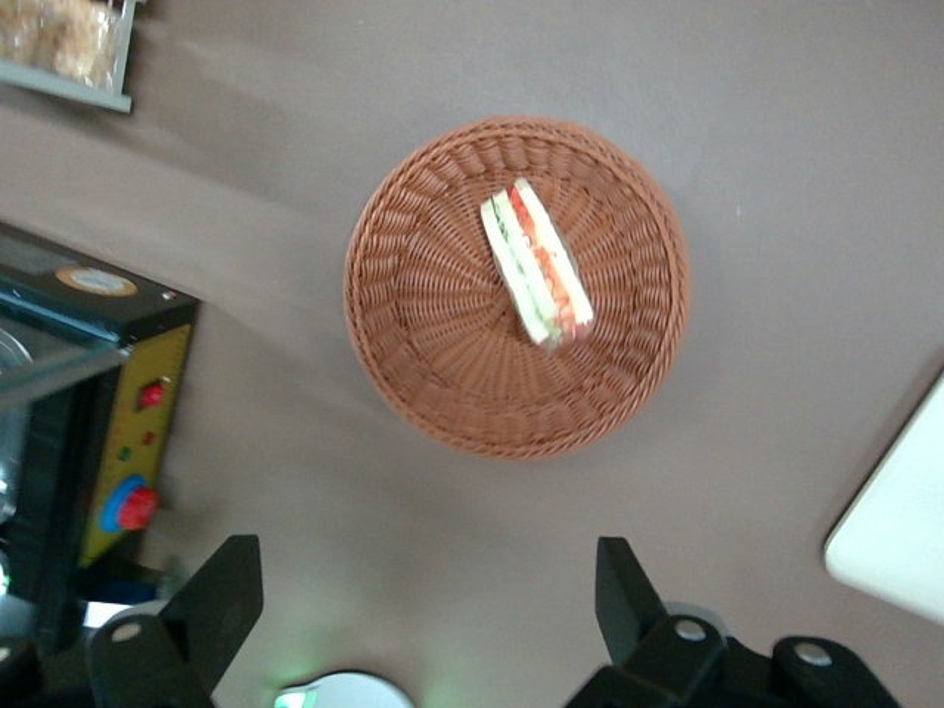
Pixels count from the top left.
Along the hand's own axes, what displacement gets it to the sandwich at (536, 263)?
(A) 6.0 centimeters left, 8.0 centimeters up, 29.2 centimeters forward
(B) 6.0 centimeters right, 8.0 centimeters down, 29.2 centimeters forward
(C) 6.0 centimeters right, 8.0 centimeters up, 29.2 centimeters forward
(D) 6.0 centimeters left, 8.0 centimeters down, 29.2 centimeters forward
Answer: (C)
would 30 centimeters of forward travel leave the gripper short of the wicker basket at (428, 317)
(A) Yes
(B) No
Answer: (A)
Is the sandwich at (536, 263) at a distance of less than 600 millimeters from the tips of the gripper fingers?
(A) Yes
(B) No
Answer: (A)
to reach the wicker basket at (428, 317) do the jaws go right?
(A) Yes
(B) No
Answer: (B)
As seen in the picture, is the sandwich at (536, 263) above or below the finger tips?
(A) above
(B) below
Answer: (A)
